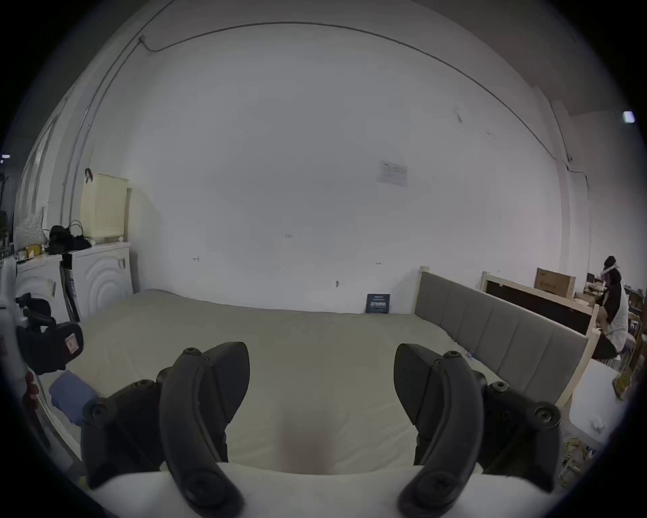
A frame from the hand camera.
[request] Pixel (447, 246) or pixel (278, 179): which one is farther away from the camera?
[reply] Pixel (447, 246) is the farther one.
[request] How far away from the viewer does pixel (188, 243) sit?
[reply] About 108.8 centimetres.
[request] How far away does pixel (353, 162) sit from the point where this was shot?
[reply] Somewhere near 115.7 centimetres.
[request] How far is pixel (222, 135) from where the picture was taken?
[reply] Somewhere near 100.6 centimetres.
